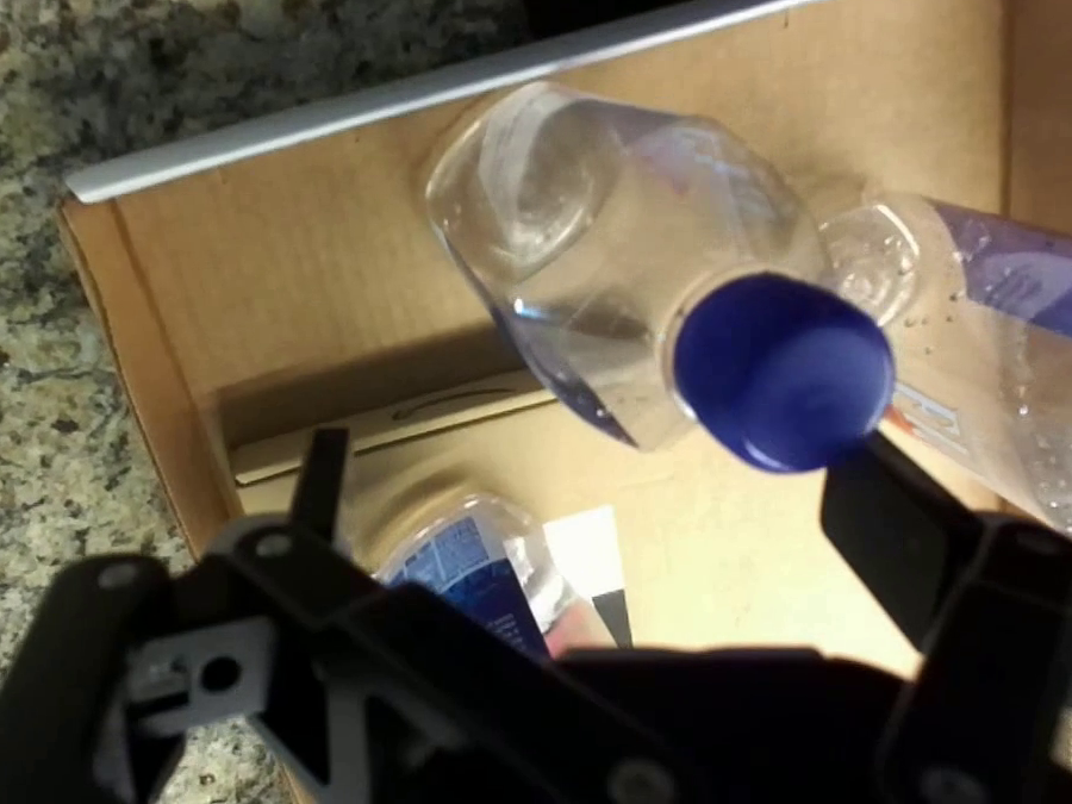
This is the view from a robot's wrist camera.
Question: Not the length, the width: how wide is the blue cap (cm)? A rough figure will do. Digits only.
Answer: 3

Question: Pick the farther one: the blue cap or the shallow cardboard tray.
Answer: shallow cardboard tray

Question: How far is the shallow cardboard tray at (332, 219) located from the labelled bottle at (474, 579) (cm)? A rough figure will do. Digits only.
Answer: 13

